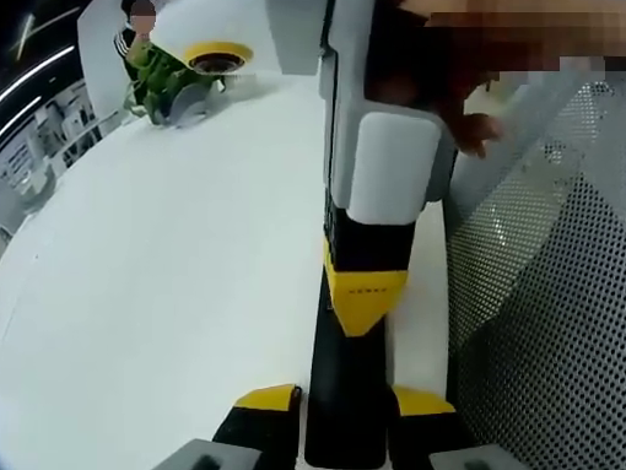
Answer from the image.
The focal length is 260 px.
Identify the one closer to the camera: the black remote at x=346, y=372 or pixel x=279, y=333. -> the black remote at x=346, y=372
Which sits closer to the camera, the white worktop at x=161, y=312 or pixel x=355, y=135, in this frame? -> pixel x=355, y=135
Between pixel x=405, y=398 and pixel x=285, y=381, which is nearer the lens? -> pixel x=405, y=398
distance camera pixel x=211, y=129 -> 42.9 cm
